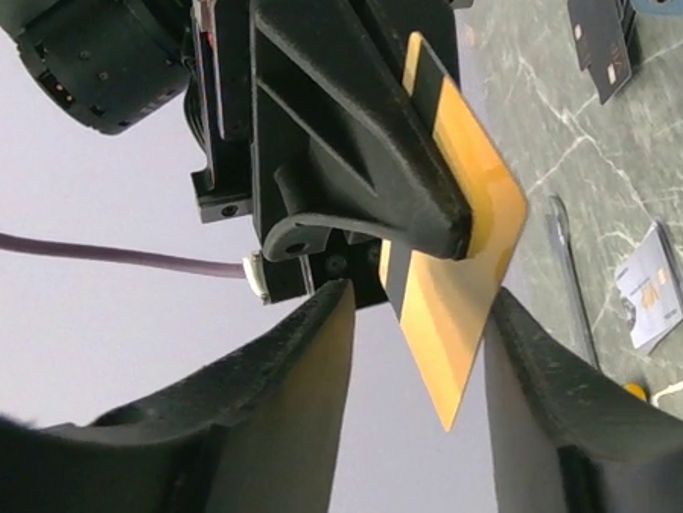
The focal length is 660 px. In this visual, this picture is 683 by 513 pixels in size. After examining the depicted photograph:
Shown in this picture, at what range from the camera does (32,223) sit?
2.621 ft

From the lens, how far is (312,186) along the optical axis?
202mm

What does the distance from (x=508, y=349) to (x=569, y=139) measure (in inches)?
17.87

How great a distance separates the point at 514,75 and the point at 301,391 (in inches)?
24.51

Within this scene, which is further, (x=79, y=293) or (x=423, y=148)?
(x=79, y=293)

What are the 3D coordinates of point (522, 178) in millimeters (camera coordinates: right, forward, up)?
(198, 693, 84)

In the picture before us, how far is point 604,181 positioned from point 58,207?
620mm

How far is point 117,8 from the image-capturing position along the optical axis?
25.3 cm

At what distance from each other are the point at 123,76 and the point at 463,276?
0.184 meters

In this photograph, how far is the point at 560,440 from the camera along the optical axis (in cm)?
6.4

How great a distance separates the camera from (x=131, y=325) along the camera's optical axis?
761 millimetres

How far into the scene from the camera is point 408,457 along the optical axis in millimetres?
694

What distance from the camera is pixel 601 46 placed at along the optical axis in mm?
390

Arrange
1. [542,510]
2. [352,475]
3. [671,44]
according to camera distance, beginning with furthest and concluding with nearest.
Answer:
[352,475], [671,44], [542,510]

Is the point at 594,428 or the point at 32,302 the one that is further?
the point at 32,302

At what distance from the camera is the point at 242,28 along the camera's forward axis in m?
0.169

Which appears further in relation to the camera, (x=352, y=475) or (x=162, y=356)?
(x=162, y=356)

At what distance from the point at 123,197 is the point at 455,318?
72.0 cm

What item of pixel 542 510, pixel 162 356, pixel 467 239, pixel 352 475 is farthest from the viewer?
pixel 162 356

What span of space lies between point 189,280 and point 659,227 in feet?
1.781

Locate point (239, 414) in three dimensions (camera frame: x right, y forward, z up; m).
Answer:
(-0.011, 0.079, -0.018)

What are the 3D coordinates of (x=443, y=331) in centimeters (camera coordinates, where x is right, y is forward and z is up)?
(2.4, 15.5, -1.8)

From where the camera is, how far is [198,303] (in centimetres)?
76.3
